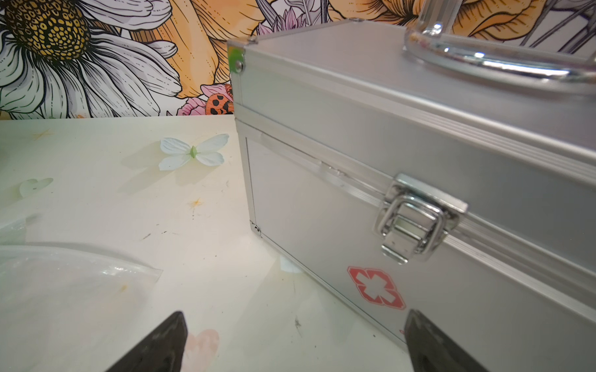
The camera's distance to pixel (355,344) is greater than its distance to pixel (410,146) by 74 millimetres.
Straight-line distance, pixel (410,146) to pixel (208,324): 185 millimetres.
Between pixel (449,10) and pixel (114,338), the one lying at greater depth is pixel (449,10).
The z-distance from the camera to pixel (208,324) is 172 millimetres.
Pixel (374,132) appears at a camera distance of 100 millimetres.
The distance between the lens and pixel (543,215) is 74 millimetres.
